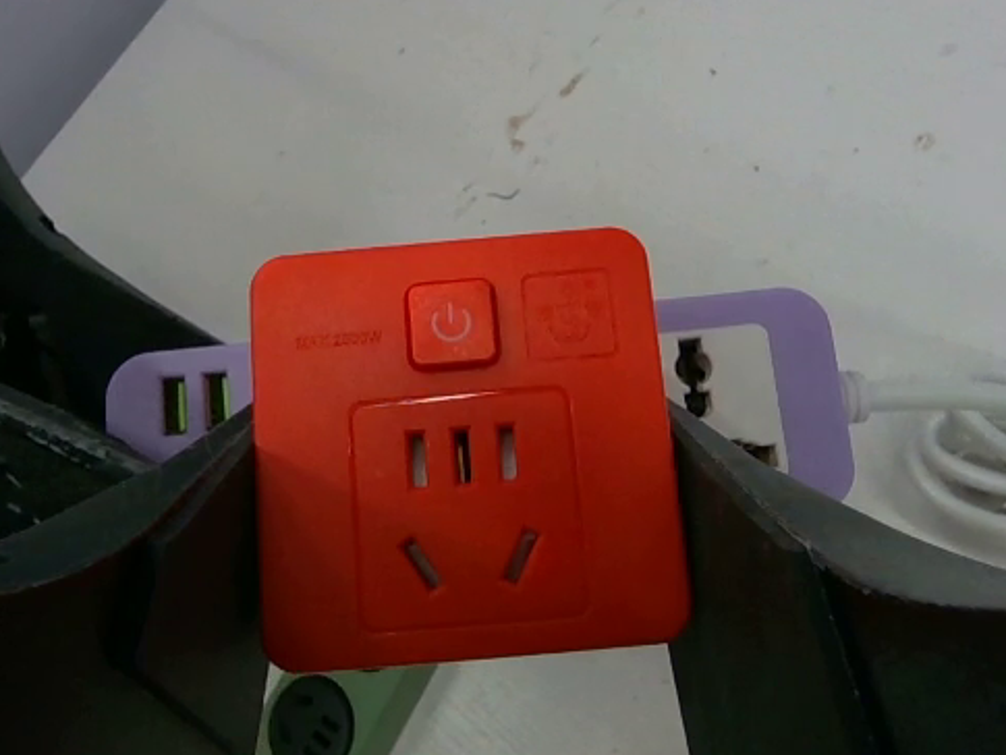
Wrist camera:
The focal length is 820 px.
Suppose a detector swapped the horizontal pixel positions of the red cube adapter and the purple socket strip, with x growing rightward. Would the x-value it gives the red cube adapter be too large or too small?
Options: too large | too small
too large

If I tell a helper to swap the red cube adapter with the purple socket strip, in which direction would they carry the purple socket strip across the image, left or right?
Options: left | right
left

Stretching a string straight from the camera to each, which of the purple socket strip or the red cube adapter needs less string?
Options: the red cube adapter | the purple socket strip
the red cube adapter

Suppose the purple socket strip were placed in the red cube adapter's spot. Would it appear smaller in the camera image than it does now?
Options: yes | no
no

